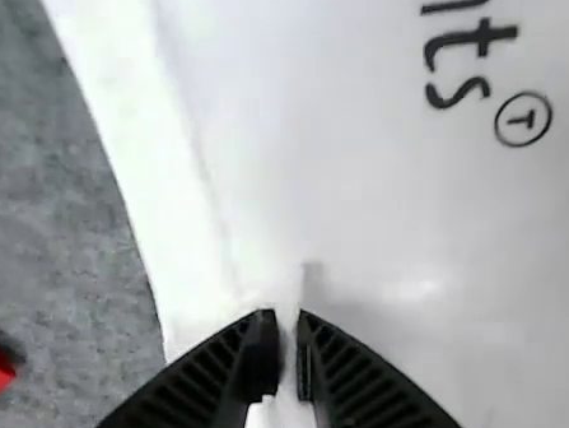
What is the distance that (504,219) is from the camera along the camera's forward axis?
13.7 centimetres

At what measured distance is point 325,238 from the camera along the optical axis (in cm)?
14.0

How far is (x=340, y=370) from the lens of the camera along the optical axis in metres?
0.110

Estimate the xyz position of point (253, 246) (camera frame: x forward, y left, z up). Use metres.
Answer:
(0.142, 0.007, -0.008)

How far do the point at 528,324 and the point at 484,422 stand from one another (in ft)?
0.118

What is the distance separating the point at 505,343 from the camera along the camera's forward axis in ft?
0.503

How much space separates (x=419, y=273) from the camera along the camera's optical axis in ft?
0.473

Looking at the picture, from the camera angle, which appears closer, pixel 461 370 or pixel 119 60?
pixel 119 60

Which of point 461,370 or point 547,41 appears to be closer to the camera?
point 547,41

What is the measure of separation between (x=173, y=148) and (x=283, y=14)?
0.123 ft

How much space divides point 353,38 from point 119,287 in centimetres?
8.3

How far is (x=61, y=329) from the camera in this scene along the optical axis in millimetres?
154

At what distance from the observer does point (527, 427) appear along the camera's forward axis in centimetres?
16.7

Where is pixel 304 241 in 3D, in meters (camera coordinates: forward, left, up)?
(0.141, -0.005, -0.007)

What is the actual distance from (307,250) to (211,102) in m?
0.042

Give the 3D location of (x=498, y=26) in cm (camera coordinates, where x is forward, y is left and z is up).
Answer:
(11.8, -4.4, 3.8)

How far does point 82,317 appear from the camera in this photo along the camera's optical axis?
15.2cm

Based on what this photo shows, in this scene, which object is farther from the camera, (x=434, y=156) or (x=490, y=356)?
(x=490, y=356)

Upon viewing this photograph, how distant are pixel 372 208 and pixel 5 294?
0.311 ft

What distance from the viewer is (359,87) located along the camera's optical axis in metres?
0.125

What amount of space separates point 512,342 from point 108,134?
11.5cm
